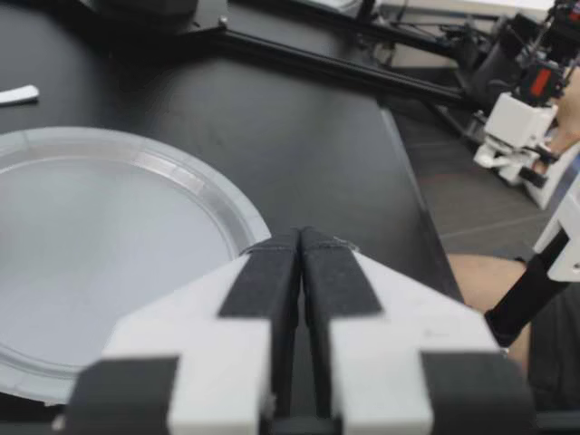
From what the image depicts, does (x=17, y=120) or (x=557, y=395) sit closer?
(x=17, y=120)

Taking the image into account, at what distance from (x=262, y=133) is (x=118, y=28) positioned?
0.196 meters

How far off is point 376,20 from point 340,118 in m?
0.286

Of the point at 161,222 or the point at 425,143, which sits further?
the point at 425,143

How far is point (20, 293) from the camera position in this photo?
0.368m

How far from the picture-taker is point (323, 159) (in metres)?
0.601

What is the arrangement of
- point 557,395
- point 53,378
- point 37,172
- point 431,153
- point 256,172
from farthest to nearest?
point 431,153
point 557,395
point 256,172
point 37,172
point 53,378

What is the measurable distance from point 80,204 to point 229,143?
17.0cm

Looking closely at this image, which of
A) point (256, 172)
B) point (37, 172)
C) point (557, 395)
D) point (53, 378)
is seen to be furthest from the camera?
point (557, 395)

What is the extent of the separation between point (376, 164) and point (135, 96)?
258mm

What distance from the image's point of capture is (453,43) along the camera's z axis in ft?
2.888

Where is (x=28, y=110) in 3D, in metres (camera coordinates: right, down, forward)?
(-0.242, -0.091, 0.500)

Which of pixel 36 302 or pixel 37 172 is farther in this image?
pixel 37 172

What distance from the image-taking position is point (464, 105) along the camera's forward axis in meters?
0.820

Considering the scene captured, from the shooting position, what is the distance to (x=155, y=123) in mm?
547

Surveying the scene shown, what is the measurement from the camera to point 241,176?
534 mm

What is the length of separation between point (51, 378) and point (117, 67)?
363mm

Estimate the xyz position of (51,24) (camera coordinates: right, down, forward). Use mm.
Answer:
(-272, -202, 612)

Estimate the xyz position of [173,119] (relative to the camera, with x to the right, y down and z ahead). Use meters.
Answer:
(-0.131, -0.093, 0.563)

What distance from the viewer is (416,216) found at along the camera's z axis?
1.910 feet

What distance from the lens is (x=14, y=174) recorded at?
0.435 metres

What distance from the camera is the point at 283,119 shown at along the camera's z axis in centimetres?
63.0

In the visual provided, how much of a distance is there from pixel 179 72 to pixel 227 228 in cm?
24.3
